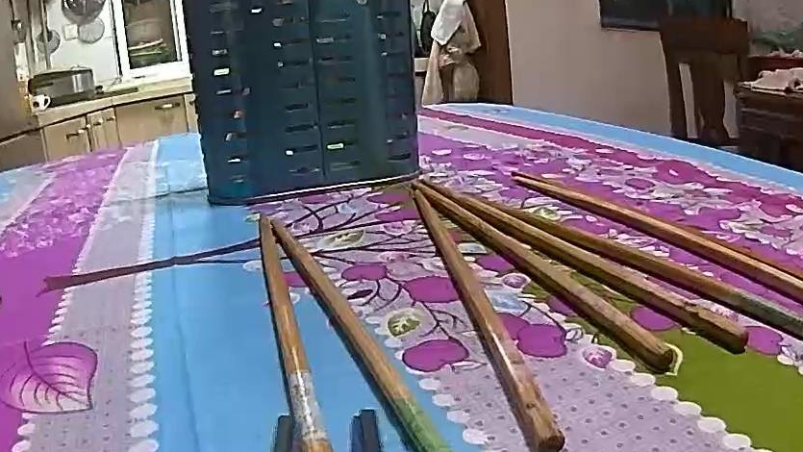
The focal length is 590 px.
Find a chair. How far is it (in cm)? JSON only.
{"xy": [698, 67], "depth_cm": 165.1}
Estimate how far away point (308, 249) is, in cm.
27.1
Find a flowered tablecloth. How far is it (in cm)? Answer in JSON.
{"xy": [94, 297], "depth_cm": 24.3}
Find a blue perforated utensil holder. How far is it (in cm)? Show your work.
Pixel: (311, 86)
Opposite edges: (194, 97), (413, 72)
Apparent size = sqrt((413 - 194)**2 + (97 - 72)**2) = 220 px
True size ~ 14.1 cm
Distance from the camera = focal length * true size / apparent size = 590 * 14.1 / 220 = 37.8 cm
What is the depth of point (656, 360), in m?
0.148
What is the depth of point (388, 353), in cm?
17.6
